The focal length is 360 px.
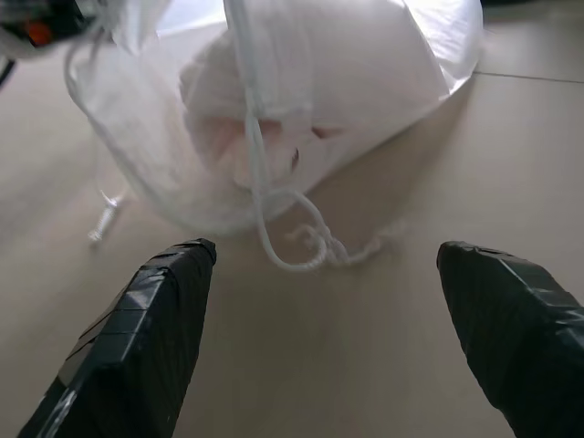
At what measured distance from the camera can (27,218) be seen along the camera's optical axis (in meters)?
0.286

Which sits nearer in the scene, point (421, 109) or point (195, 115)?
point (195, 115)

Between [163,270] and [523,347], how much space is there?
69 mm

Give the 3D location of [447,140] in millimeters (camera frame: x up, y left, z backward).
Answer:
(48, -99, -221)

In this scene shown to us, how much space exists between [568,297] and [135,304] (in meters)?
0.075

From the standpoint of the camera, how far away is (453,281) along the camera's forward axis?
9.1 cm

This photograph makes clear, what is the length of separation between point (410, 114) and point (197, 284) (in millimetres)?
177

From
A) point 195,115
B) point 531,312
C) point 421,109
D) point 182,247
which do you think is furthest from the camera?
point 421,109

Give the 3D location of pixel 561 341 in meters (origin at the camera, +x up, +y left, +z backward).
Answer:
(-0.020, -0.044, -0.057)

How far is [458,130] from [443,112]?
0.88 inches

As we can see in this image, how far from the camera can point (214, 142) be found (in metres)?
0.184

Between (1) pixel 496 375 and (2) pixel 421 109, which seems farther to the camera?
(2) pixel 421 109

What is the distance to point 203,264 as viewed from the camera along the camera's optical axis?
0.091m

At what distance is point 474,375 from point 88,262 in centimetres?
22.9

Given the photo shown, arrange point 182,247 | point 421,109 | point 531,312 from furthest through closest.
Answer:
point 421,109
point 182,247
point 531,312

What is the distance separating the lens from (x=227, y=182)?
203mm

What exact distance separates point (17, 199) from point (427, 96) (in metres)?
0.335

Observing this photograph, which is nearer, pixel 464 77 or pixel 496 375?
pixel 496 375

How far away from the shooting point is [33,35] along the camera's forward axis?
17.3 centimetres

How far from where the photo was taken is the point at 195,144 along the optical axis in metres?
0.188

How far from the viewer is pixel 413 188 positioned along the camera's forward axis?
0.203 metres

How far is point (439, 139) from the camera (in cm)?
22.5

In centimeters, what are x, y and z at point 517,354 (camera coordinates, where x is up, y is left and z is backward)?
(-2.5, -4.2, -6.5)
